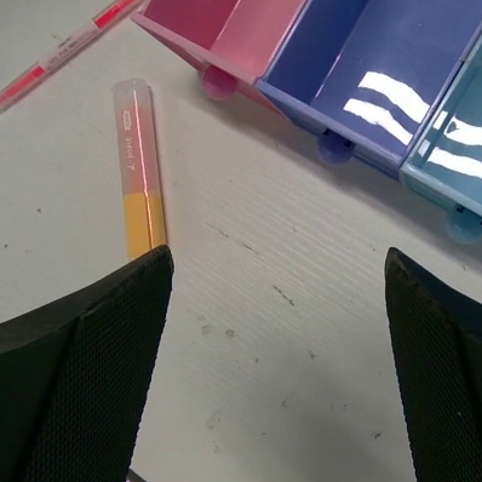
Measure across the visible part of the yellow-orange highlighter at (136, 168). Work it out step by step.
True size ≈ 2.2 cm
Opposite edges: (122, 170), (158, 166)
Size in the image = √((158 − 122)² + (170 − 166)²) = 36 px
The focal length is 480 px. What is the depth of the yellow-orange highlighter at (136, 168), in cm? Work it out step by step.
Distance from the camera = focal length × true size / size in the image = 480 × 2.2 / 36 = 29.3 cm
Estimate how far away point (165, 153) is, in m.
0.300
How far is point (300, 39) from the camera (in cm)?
22.2
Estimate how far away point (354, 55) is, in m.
0.275
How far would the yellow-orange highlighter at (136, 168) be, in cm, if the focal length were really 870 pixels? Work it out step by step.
Distance from the camera = focal length × true size / size in the image = 870 × 2.2 / 36 = 53.2 cm
